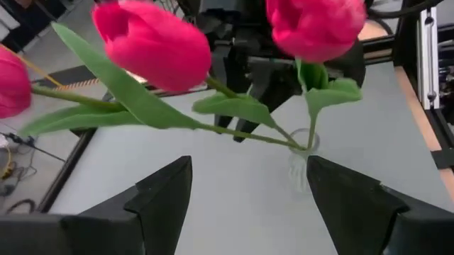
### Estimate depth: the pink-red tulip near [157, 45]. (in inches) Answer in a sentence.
The z-distance from the camera to the pink-red tulip near [157, 45] is 3.2 inches.

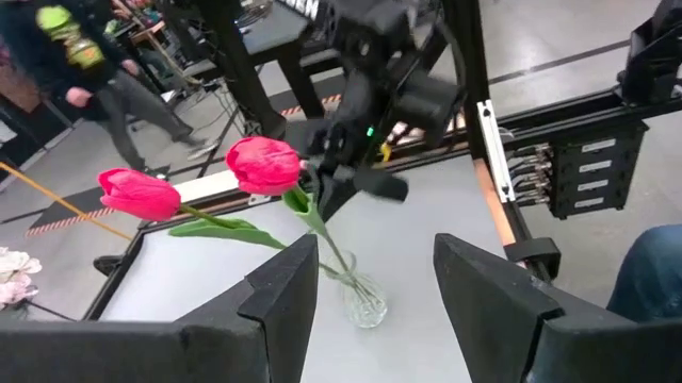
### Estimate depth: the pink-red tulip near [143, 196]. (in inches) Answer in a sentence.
The z-distance from the camera to the pink-red tulip near [143, 196] is 6.3 inches.

